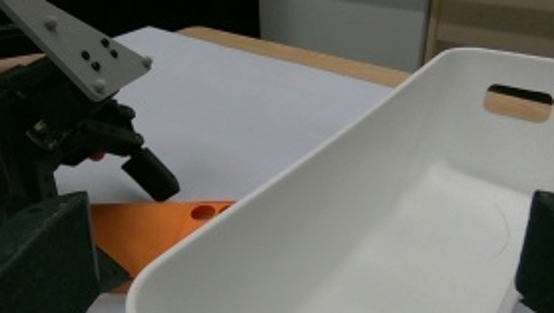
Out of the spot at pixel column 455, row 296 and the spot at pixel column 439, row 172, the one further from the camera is the spot at pixel column 439, row 172.
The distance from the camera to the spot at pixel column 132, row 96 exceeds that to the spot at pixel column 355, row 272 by 24.7 cm.
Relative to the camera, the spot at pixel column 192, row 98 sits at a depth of 48.8 cm.
